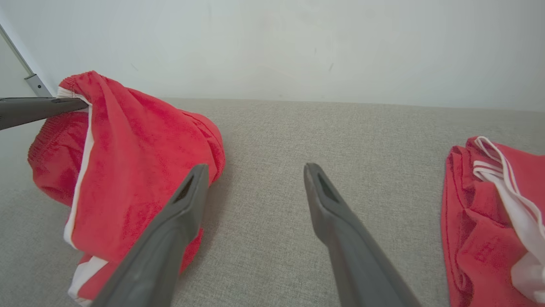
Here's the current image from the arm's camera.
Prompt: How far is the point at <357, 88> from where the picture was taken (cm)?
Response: approximately 51.8 centimetres

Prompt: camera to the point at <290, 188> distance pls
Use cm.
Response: approximately 23.5 centimetres

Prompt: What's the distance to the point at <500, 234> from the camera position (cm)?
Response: approximately 15.9 centimetres

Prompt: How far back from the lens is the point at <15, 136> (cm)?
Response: approximately 44.4 centimetres

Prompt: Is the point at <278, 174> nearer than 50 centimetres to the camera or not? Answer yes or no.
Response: yes

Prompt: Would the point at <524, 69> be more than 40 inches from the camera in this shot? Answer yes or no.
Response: no

